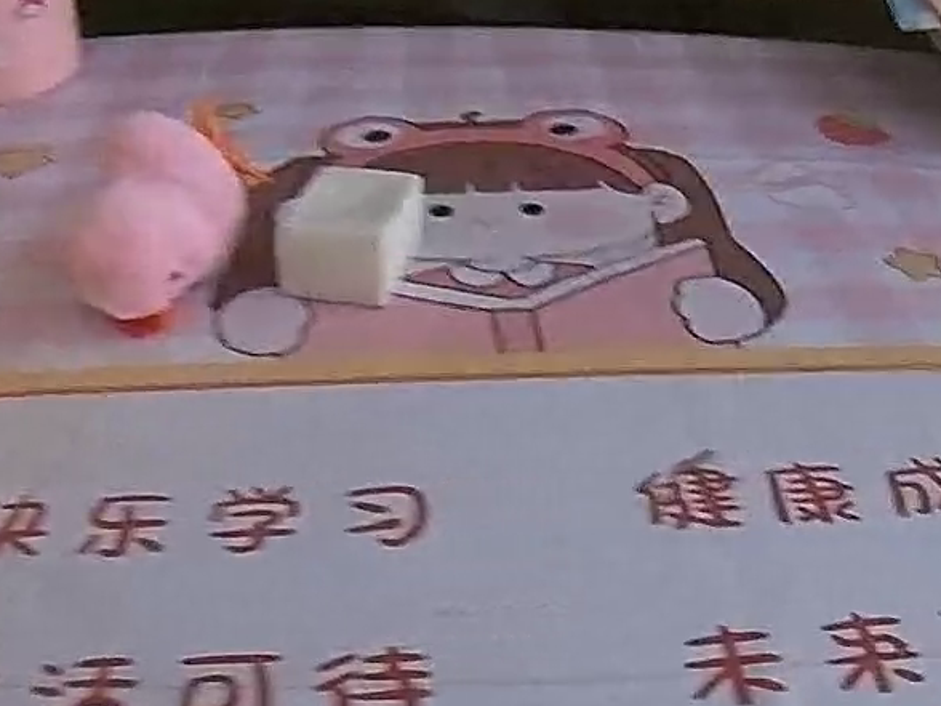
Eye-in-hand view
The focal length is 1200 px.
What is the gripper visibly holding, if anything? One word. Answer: Nothing
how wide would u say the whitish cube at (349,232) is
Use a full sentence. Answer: The physical width of the whitish cube at (349,232) comes out to 53 mm.
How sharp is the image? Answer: The image is somewhat soft and blurry.
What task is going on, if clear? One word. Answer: Unclear
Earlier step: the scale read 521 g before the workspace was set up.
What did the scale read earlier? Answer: 521 g
